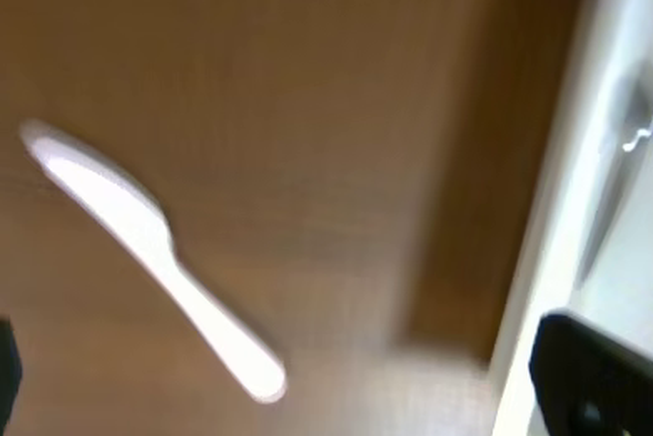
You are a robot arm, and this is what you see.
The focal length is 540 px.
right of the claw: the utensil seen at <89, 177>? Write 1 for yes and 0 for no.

0

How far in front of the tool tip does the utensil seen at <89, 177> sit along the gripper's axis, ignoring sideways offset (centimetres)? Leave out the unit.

18

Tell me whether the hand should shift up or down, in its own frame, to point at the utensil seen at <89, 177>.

down

